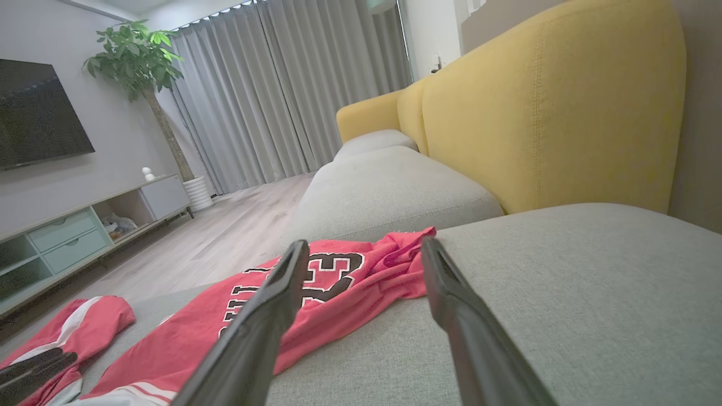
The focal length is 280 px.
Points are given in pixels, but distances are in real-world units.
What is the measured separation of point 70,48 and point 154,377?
11.233ft

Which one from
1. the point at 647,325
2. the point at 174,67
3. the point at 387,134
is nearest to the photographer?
the point at 647,325

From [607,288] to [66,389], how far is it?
0.563 meters

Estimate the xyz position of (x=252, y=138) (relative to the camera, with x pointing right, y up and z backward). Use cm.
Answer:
(-141.1, 112.3, -359.9)

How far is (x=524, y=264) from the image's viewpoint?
306mm

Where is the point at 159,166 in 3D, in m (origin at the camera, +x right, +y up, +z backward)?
(-2.174, 0.631, -2.942)

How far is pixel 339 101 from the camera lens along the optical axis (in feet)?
11.228

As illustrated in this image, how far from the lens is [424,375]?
212 mm

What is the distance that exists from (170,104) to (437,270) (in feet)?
13.845

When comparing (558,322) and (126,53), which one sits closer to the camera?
(558,322)

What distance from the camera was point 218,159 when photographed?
3687 millimetres

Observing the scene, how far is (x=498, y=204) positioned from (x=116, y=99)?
3.509 m

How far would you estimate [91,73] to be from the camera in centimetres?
235.7

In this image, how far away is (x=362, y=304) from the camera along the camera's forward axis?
0.892 feet

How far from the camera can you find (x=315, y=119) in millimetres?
3507

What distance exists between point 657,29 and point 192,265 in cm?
202.5

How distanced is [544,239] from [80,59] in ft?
11.904

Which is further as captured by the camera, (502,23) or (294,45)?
(294,45)

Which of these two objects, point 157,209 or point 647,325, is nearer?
point 647,325

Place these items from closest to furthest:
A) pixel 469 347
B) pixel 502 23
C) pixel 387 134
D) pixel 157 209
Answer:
pixel 469 347
pixel 502 23
pixel 387 134
pixel 157 209

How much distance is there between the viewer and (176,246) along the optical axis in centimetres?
208.5

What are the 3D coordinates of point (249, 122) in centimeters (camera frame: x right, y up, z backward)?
(-142.8, 131.8, -352.7)

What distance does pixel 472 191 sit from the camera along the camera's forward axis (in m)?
0.668
